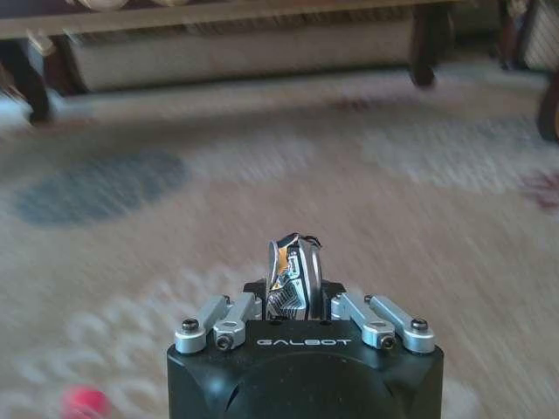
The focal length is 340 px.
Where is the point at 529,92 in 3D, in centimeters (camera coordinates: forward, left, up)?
(118.8, -89.3, 42.0)

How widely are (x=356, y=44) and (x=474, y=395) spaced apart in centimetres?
165.5

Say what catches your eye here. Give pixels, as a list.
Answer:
- small silvery scrap (295,266)

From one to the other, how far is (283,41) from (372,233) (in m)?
1.369

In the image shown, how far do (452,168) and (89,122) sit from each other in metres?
1.200

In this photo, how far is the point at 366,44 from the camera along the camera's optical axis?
1.629m

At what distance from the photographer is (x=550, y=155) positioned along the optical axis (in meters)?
0.711

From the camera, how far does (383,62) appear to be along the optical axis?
5.522ft

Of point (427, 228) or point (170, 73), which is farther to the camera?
point (170, 73)

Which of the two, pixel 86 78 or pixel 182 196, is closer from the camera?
pixel 182 196

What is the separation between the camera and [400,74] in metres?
1.651

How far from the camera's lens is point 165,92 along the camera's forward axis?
163.7 centimetres

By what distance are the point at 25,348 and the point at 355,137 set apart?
79.0cm

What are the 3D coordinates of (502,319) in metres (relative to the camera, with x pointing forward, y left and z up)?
(0.362, -0.243, -0.115)

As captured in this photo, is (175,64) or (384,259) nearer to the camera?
(384,259)

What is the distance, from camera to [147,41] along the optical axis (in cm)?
155.9

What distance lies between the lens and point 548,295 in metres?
0.386

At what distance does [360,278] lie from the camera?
0.435 metres
